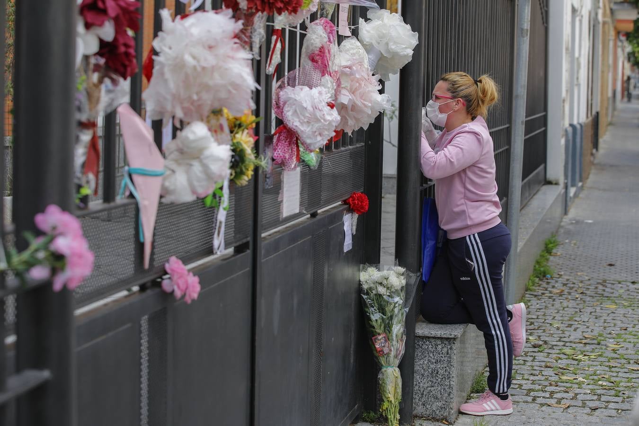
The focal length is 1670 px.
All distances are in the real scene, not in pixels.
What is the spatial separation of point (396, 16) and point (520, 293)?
27.3 feet

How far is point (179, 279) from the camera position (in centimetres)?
447

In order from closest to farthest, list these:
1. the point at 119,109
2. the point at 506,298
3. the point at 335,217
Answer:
the point at 119,109 < the point at 335,217 < the point at 506,298

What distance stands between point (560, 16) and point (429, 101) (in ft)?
50.8

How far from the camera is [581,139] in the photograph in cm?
3023

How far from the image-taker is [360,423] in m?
8.65

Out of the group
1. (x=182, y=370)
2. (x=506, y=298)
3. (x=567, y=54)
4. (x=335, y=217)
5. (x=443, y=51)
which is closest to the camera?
(x=182, y=370)

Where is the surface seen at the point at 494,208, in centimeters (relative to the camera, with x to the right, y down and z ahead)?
(92, -2, 881)

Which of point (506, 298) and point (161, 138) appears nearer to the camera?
point (161, 138)

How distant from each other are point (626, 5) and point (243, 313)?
2145 inches

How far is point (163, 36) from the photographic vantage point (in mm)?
3975

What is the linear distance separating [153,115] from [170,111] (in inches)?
3.0

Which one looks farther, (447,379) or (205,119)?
(447,379)

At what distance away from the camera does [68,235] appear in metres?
2.77

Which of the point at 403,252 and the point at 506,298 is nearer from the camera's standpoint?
the point at 403,252

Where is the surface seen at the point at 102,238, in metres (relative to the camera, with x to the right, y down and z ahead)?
(-0.52, 0.06, 4.02)

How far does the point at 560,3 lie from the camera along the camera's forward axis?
24031mm

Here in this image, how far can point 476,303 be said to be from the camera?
8.89 meters

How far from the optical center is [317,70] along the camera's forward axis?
20.4 ft

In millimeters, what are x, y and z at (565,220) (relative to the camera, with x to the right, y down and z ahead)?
(3688, 117, 25109)

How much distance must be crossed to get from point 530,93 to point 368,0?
564 inches

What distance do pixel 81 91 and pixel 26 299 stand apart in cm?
57

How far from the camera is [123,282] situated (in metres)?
4.21
